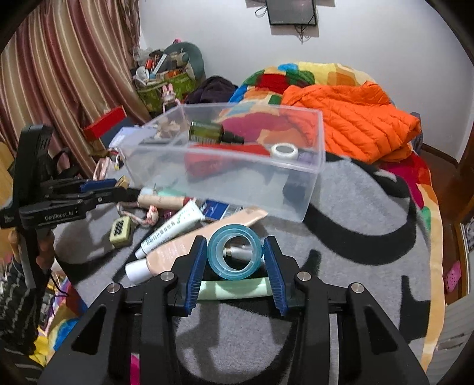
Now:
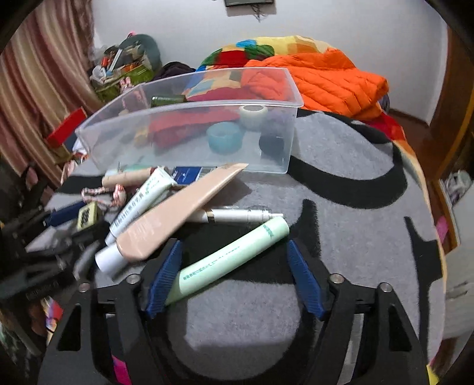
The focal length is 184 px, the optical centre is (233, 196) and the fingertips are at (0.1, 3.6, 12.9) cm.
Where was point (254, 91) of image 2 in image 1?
[292, 121]
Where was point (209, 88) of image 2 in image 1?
[248, 111]
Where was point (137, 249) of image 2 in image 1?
[163, 268]
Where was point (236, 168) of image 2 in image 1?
[257, 215]
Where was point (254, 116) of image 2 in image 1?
[284, 159]
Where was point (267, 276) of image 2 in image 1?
[264, 310]
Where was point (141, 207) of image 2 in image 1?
[171, 233]
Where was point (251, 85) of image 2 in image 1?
[289, 114]
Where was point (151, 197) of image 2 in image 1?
[181, 227]
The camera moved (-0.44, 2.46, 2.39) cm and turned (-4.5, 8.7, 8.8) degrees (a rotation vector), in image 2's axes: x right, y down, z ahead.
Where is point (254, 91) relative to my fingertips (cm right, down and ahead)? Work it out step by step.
Same point in image 1: (292, 121)
Lens distortion: too large to triangulate
Depth by eye ~ 24.4 cm
Right of the camera ~ 3.3 cm
Down from the camera ~ -15.9 cm
From the fingertips = (right, down, depth) - fingertips = (3.3, -15.9, 24.4) - (0.1, 3.6, 12.9) = (3.2, -19.5, 11.5) cm
Would closing now pinch that exact spot? no
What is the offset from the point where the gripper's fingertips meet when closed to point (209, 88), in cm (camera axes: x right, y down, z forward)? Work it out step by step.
Same point in image 1: (248, 111)
Lens distortion: too large to triangulate
Depth by eye ~ 25.0 cm
Right of the camera ~ -3.7 cm
Down from the camera ~ -17.0 cm
From the fingertips = (right, down, depth) - fingertips = (-3.7, -17.0, 25.0) - (0.1, 3.6, 12.9) = (-3.8, -20.6, 12.1) cm
Would closing now pinch that exact spot? no
